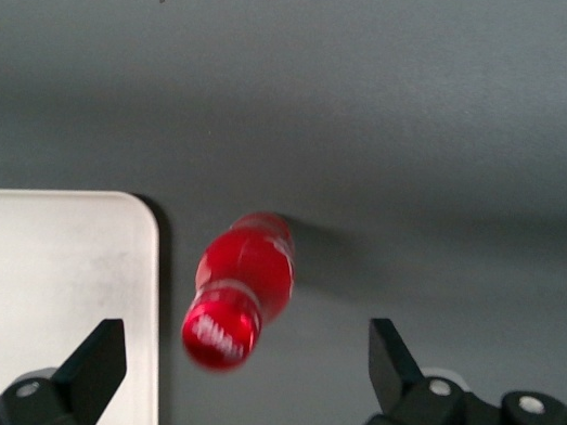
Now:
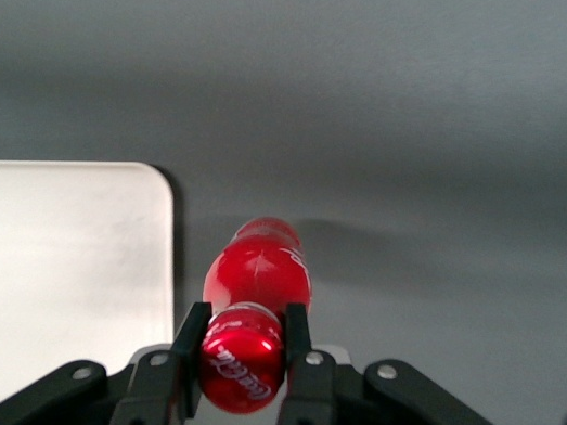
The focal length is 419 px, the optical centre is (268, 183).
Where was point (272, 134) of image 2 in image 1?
[271, 161]
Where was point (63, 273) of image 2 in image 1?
[36, 315]
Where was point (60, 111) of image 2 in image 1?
[36, 133]
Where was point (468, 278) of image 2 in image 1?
[493, 323]
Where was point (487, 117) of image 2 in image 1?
[511, 142]
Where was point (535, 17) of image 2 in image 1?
[563, 31]
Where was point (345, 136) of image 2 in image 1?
[352, 162]
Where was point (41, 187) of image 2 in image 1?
[14, 217]
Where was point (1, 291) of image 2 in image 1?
out of view
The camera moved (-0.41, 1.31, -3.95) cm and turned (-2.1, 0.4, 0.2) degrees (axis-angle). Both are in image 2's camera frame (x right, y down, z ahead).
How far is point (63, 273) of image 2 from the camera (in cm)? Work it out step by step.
Match in image 1: (36, 315)
Lens distortion: small
Corrected for the turn = (36, 315) rotated by (2.1, -0.4, -0.2) degrees = (35, 300)
Shift in x = 35 - 63 = -28 px
Pixels from centre = 35 - 268 = -233 px
Depth = (focal length * move right - pixels from centre * move ahead) / shift = (419 * (-0.41) - (-233) * (-3.95)) / (-28) = (-171.79 - 920.35) / (-28) = -1092.14 / (-28) = 39.0 cm
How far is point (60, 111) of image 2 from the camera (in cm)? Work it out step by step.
Match in image 1: (36, 133)
Lens distortion: small
Corrected for the turn = (36, 133) rotated by (2.1, -0.4, -0.2) degrees = (31, 118)
Shift in x = 31 - 60 = -29 px
Pixels from centre = 31 - 268 = -237 px
Depth = (focal length * move right - pixels from centre * move ahead) / shift = (419 * (-0.41) - (-237) * (-3.95)) / (-29) = (-171.79 - 936.15) / (-29) = -1107.94 / (-29) = 38.2 cm
